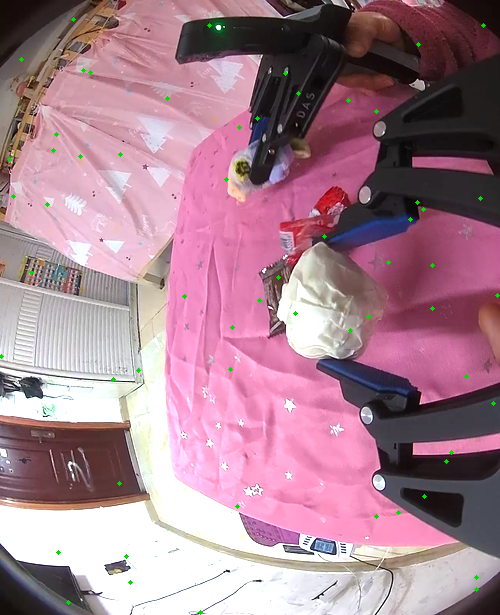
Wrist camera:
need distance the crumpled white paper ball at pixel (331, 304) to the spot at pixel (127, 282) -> 2.665 m
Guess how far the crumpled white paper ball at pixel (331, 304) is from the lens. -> 0.090 m
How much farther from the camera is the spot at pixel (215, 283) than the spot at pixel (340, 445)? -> 0.118 m
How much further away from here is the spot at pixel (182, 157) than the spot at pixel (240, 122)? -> 0.764 m
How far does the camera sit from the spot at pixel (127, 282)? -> 2.280 m
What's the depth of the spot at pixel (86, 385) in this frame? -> 1.512 m
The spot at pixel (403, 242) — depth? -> 0.139 m
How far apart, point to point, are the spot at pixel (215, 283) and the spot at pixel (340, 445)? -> 0.202 m
